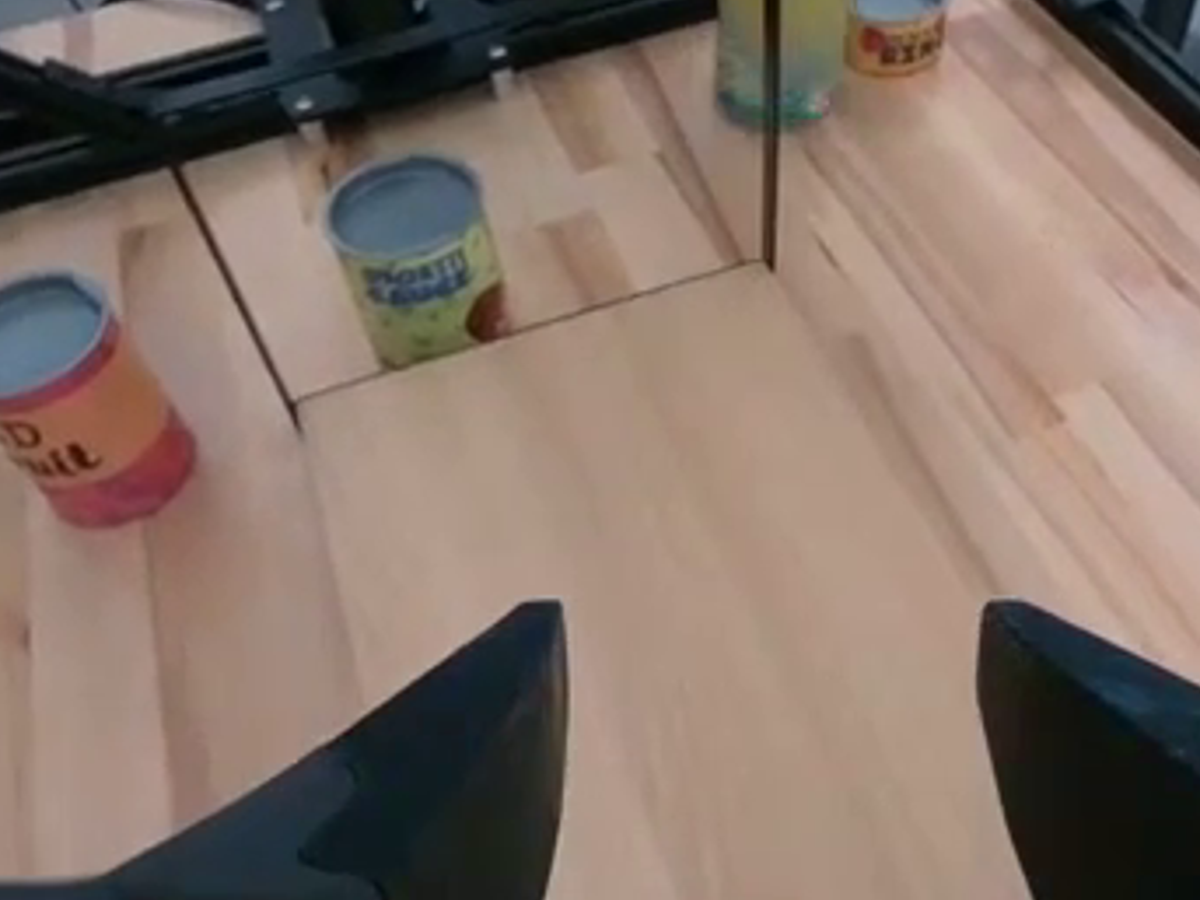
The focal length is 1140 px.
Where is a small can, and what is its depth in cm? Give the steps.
Position in the image: (40, 365)
Opposite edges: (2, 444), (138, 358)
Apparent size = √((138 − 2)² + (444 − 358)²) = 161 px
Real size ≈ 5.6 cm
Depth = focal length × real size / apparent size = 1140 × 5.6 / 161 = 39.7 cm
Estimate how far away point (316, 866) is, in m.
0.06
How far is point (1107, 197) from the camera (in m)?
0.56
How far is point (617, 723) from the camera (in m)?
0.36
